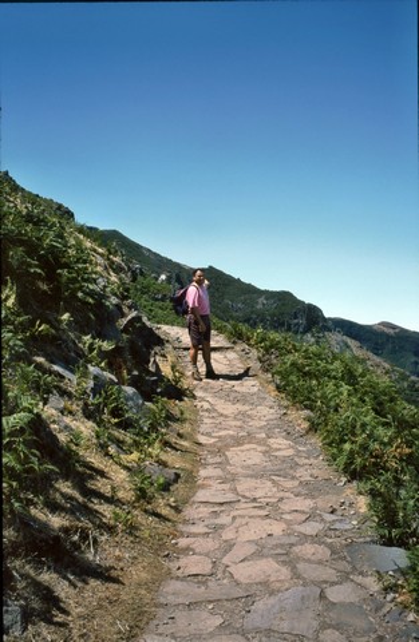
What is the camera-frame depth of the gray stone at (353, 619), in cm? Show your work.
Edges: (328, 610), (374, 626)
True span parallel to the image plane ≈ 37.4 cm
Span in pixels = √((374 − 328)² + (626 − 610)²) = 49 px
Focal length ≈ 550 px
Distance = focal length × true span ÷ span in pixels = 550 × 37.4 ÷ 49 = 419.8 cm
